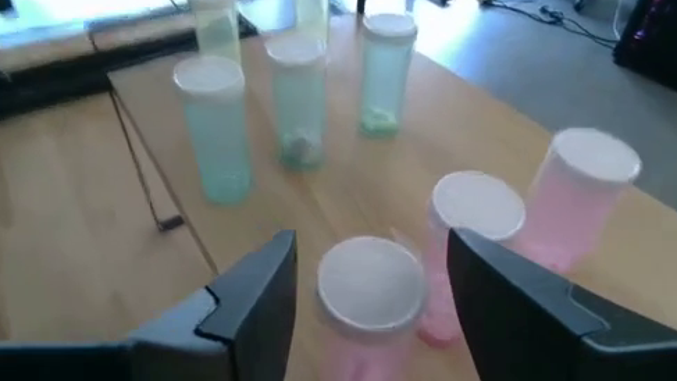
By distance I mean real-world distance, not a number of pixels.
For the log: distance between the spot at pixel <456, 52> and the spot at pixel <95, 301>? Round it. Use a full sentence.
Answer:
Measured in 3D, the distance from the spot at pixel <456, 52> to the spot at pixel <95, 301> is 233 centimetres.
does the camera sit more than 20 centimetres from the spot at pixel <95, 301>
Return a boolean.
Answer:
true
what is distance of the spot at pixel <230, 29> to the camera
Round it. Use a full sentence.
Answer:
The spot at pixel <230, 29> has a depth from the camera of 24 centimetres.
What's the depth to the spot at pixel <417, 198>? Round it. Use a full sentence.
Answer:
The camera is separated from the spot at pixel <417, 198> by 22 centimetres.
